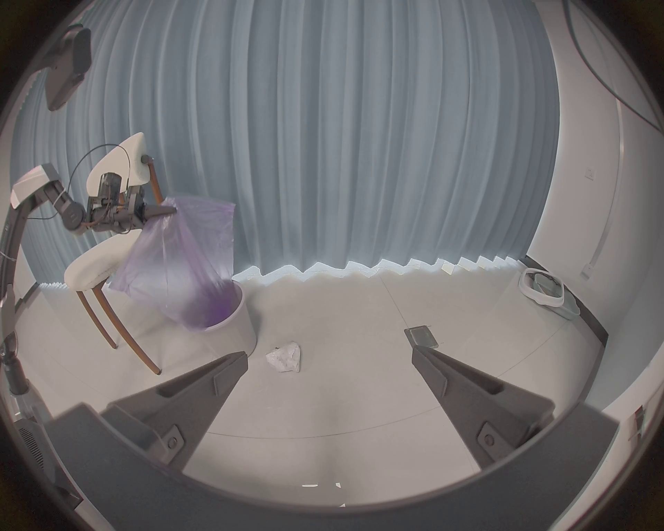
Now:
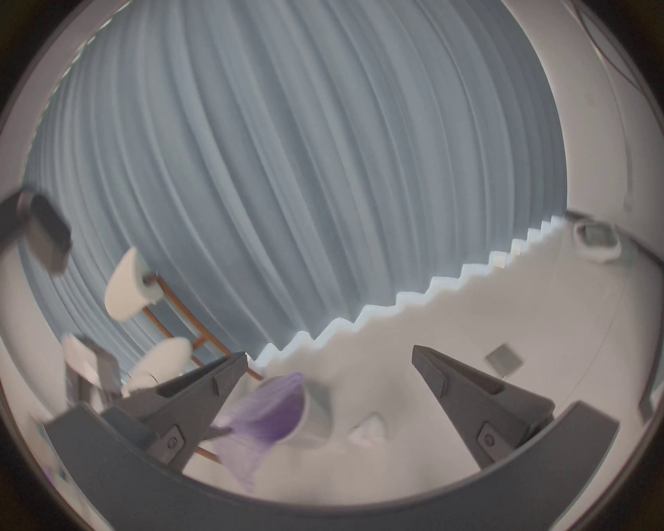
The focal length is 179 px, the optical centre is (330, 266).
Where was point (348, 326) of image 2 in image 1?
[297, 274]
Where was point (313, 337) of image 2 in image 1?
[263, 273]
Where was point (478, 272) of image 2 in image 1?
[423, 268]
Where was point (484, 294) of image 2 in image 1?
[422, 286]
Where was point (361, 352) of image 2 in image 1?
[301, 295]
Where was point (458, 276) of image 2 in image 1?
[404, 264]
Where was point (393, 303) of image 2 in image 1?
[343, 267]
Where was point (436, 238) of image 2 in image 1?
[396, 224]
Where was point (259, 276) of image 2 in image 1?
[235, 199]
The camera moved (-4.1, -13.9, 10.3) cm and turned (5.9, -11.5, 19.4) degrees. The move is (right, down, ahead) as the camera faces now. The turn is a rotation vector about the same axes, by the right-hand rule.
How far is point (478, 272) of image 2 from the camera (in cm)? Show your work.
In image 1: (423, 268)
Lens distortion: too large to triangulate
Depth by eye ~ 79.9 cm
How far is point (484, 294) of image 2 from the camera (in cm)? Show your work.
In image 1: (422, 286)
Lens distortion: too large to triangulate
Depth by eye ~ 67.9 cm
